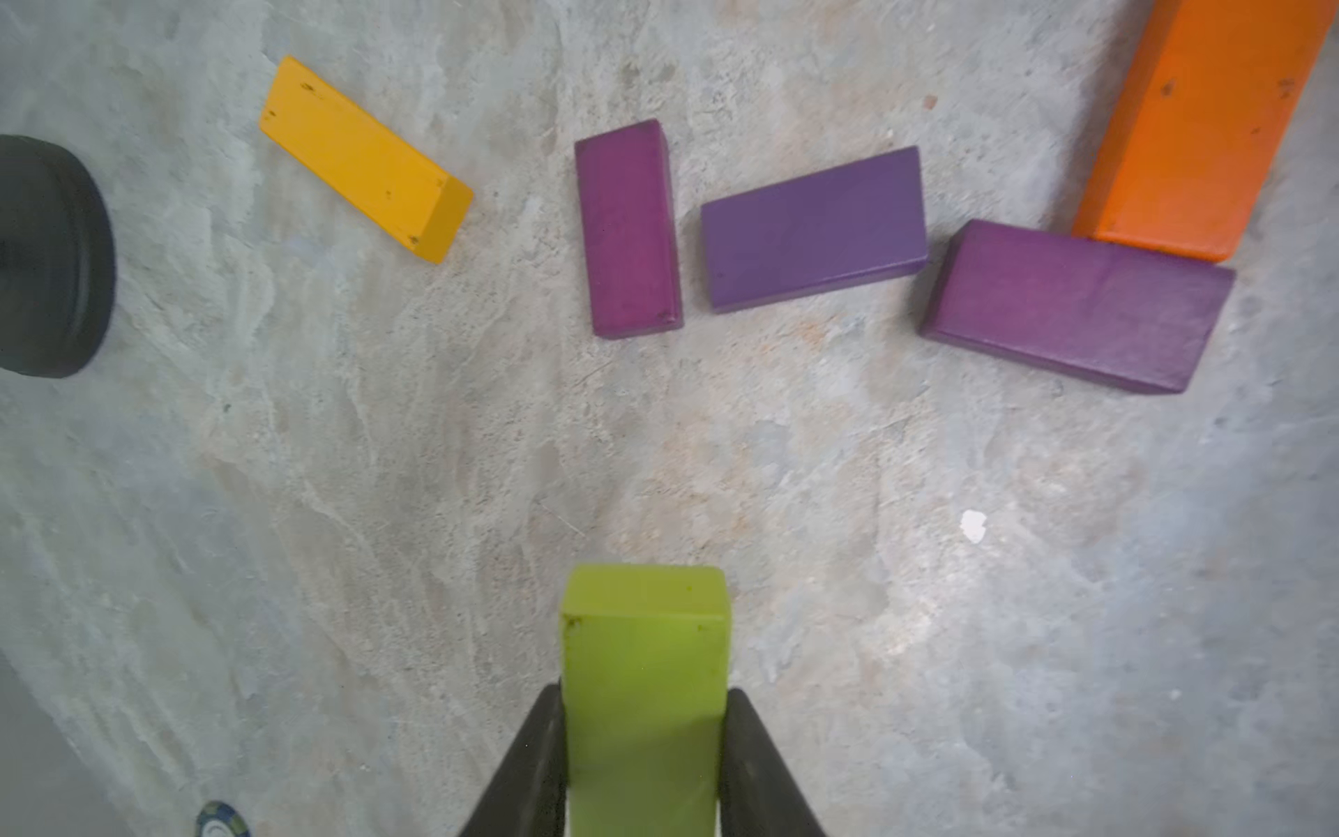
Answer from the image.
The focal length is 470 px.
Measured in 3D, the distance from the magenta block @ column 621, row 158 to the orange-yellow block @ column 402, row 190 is 8.1cm.
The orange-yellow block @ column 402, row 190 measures 2.8cm across.
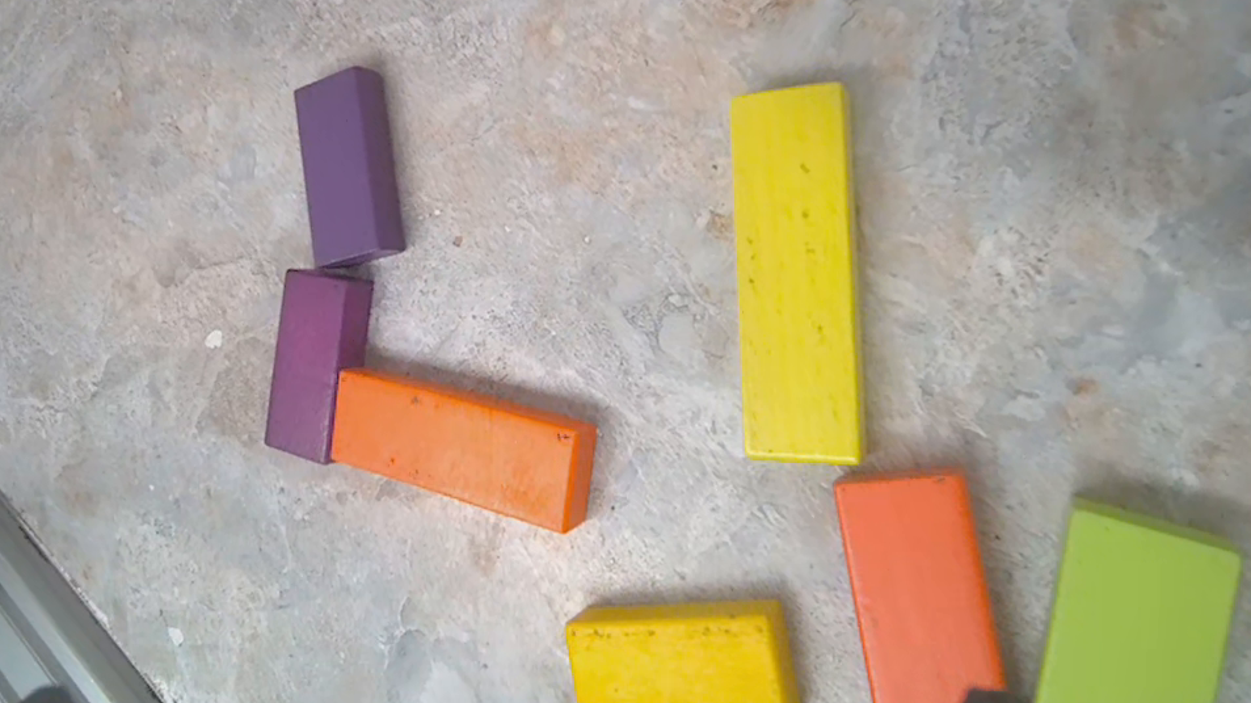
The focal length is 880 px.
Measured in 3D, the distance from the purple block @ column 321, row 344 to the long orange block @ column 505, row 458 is 8.0cm.
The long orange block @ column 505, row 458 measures 3.1cm across.
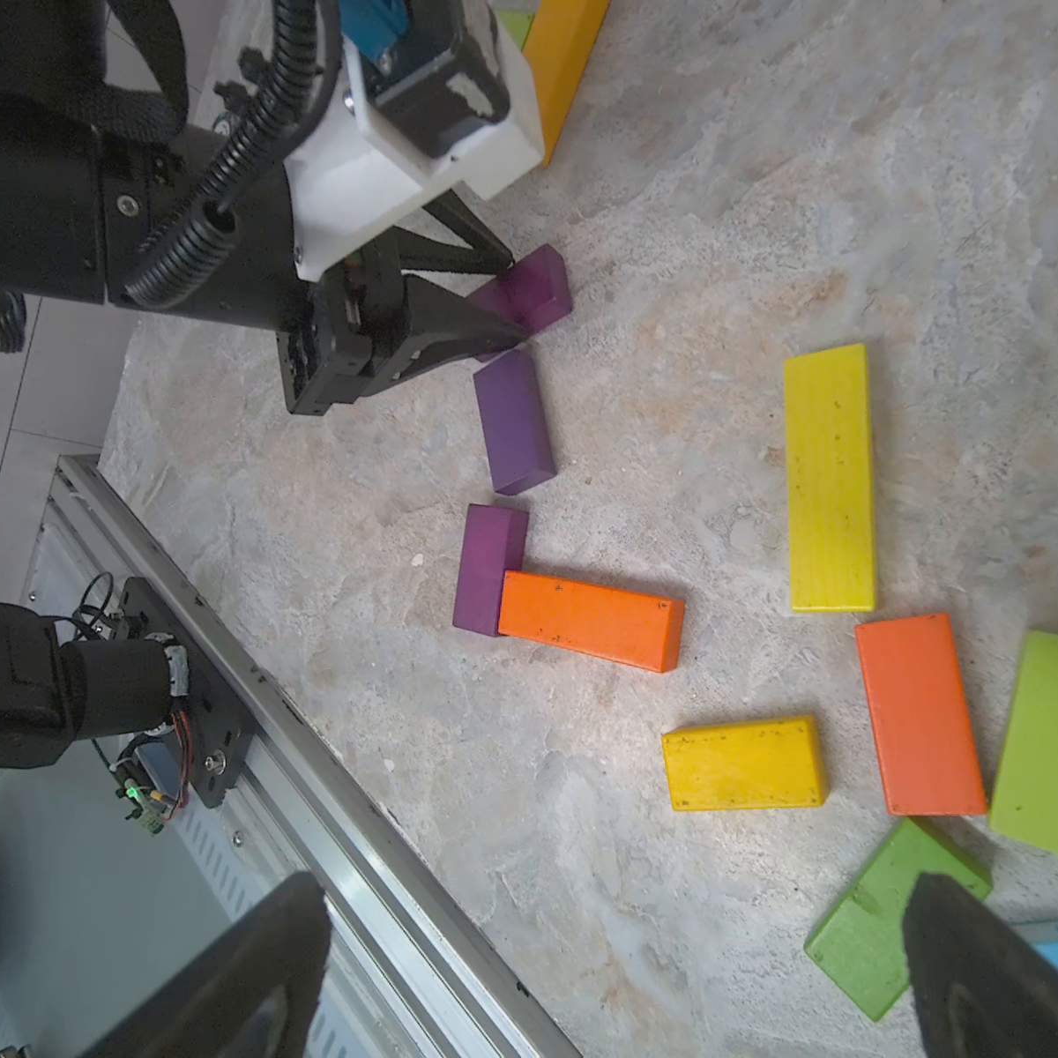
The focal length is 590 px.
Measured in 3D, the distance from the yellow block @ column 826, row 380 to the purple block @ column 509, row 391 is 15.4cm.
